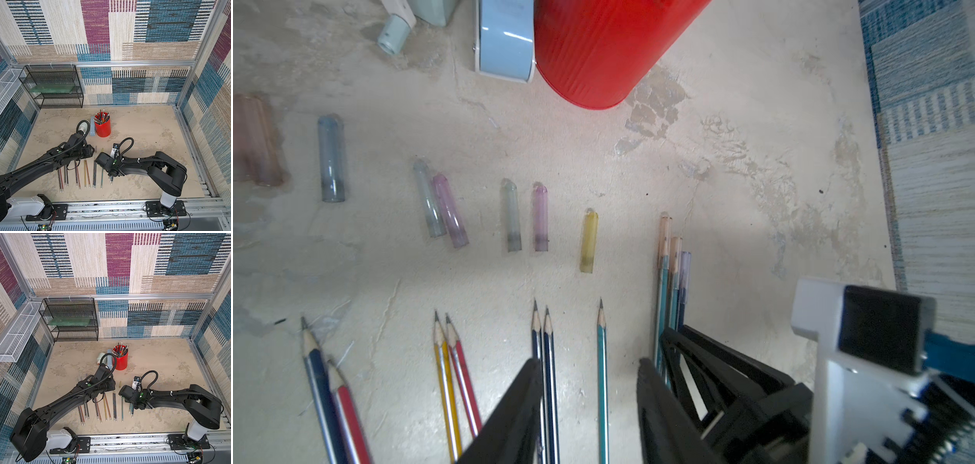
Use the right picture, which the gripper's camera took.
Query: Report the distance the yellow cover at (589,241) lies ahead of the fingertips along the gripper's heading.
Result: roughly 128 mm
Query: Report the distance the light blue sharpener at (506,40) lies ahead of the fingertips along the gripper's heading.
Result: roughly 136 mm
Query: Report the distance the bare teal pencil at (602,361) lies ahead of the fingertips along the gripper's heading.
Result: roughly 80 mm
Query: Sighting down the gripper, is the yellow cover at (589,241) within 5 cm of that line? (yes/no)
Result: yes
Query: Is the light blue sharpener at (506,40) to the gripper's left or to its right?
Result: left
